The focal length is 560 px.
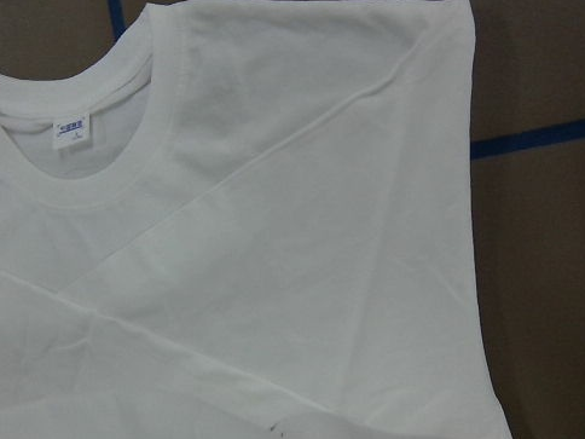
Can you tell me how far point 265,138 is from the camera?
35.4cm

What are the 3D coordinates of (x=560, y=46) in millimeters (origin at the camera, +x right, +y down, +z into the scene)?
(144, -93, 297)

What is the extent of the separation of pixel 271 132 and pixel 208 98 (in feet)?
0.164

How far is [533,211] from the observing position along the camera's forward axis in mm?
304

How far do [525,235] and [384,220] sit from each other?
7.8 cm

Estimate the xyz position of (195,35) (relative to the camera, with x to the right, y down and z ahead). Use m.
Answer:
(-0.063, -0.120, 0.369)

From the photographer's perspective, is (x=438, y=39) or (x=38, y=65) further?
(x=38, y=65)

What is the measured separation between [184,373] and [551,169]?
265 mm

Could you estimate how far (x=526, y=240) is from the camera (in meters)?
0.306

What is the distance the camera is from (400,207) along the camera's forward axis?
324 millimetres

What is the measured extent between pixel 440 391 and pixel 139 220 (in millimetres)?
226

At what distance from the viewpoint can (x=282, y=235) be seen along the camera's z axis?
0.353m

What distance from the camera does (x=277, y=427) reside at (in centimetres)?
19.5

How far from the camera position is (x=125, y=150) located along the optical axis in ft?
1.285

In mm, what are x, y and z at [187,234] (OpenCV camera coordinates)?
(-70, 10, 377)

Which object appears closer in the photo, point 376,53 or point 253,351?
point 376,53

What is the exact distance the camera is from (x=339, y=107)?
1.101 feet

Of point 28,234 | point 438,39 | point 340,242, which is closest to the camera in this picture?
point 438,39

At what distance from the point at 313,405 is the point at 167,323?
0.115 meters

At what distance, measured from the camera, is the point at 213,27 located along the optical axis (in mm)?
365

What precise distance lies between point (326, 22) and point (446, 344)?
0.203 m

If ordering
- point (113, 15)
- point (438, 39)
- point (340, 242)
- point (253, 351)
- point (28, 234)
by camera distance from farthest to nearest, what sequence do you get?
point (28, 234), point (113, 15), point (253, 351), point (340, 242), point (438, 39)

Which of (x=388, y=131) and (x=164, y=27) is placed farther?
(x=164, y=27)
